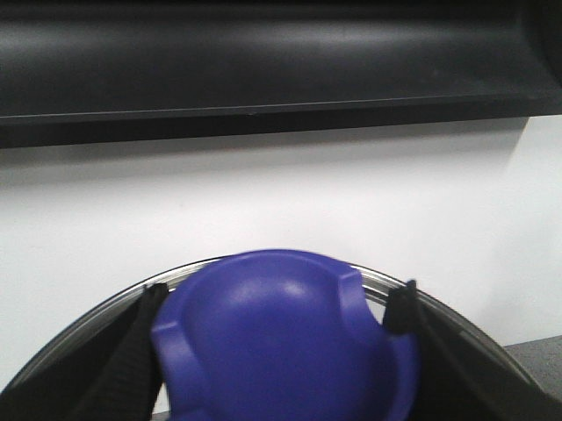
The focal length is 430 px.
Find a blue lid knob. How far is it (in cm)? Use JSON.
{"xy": [281, 337], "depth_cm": 10.2}
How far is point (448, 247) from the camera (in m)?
0.481
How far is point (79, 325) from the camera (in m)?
0.123
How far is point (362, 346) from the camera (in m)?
0.098
